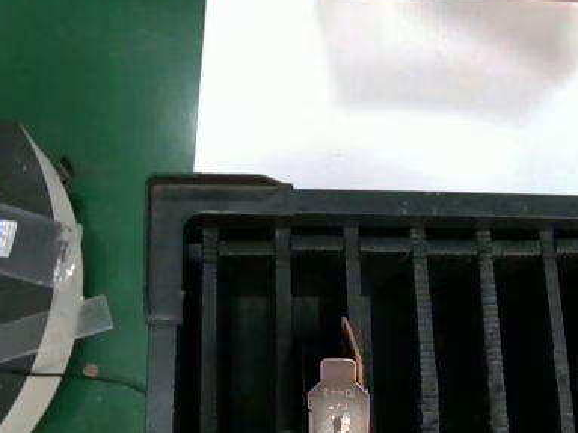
Question: Say the depth of the spot at (113, 390). Use centimetres. Roughly is fine.
Answer: 110

Question: Checking: how far is the spot at (547, 307) from my camera right now? Use centimetres. Roughly is fine.
Answer: 34

Question: what depth is the spot at (59, 148) at
Use centimetres. Roughly is fine.
Answer: 121

Question: Please report the distance between the lens and the spot at (3, 279). Use centimetres. Roughly is fine.
Answer: 91

Question: is the camera less than 40 cm away from the spot at (539, 254)
Answer: Yep

Question: Which is nearer in depth, the spot at (98, 204) or the spot at (201, 267)?
Answer: spot at (201, 267)

Question: Tell me how far it is between the spot at (113, 390) and the spot at (201, 267). Use centimetres. Roughly is fine.
Answer: 88

Question: Estimate how far the spot at (539, 254) lies from the spot at (59, 148) in the physical scene. Use centimetres. Roughly is fine.
Answer: 106

